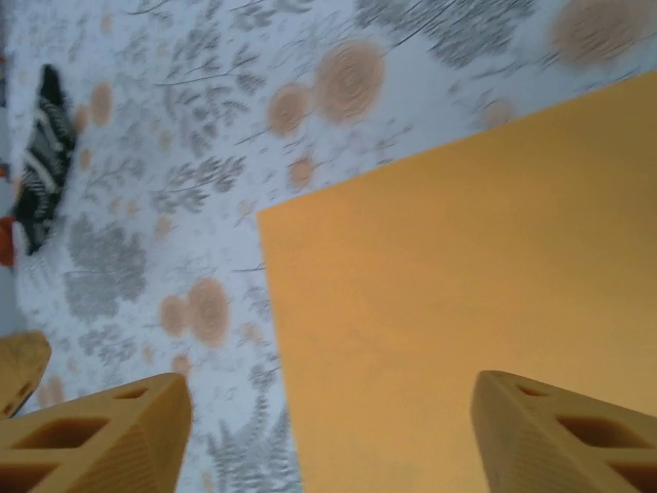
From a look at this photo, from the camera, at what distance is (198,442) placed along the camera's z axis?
0.939 ft

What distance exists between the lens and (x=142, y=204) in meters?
0.32

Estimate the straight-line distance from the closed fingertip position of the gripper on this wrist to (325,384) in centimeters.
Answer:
13.2

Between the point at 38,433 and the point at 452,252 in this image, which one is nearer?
the point at 38,433

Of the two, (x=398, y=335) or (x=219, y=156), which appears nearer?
(x=398, y=335)

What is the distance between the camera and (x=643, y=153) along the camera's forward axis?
0.449ft

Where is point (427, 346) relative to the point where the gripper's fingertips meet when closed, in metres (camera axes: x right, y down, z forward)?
(0.044, 0.012, 0.091)

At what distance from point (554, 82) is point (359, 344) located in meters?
0.14

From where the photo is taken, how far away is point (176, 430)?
0.09 m

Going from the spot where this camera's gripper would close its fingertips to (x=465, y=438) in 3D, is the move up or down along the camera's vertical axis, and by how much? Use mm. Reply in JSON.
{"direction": "down", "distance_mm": 50}

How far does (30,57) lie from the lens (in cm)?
44.5

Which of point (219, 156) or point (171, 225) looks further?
point (171, 225)

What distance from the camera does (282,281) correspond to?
0.771 ft

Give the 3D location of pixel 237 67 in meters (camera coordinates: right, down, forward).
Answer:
(-0.057, -0.112, 0.252)

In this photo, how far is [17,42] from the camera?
46.4 cm

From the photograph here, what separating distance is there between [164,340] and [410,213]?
0.723 ft

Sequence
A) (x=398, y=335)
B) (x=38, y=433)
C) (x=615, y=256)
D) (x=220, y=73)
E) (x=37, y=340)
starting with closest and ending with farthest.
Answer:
(x=38, y=433)
(x=615, y=256)
(x=398, y=335)
(x=37, y=340)
(x=220, y=73)

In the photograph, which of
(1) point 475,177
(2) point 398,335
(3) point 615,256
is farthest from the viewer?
(2) point 398,335

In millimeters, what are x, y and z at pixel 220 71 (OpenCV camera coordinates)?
(-71, -113, 262)

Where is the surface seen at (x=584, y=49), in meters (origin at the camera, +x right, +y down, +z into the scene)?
(0.093, -0.071, 0.146)

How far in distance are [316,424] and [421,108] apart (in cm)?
17.3

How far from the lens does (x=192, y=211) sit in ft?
0.93

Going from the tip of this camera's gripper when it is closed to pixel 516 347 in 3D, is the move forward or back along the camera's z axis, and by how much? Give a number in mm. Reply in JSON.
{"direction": "forward", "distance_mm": 69}

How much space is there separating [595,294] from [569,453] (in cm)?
10.6

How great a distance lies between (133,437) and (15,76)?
573 millimetres

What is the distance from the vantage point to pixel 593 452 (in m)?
0.06

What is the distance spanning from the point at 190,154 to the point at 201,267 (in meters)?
0.08
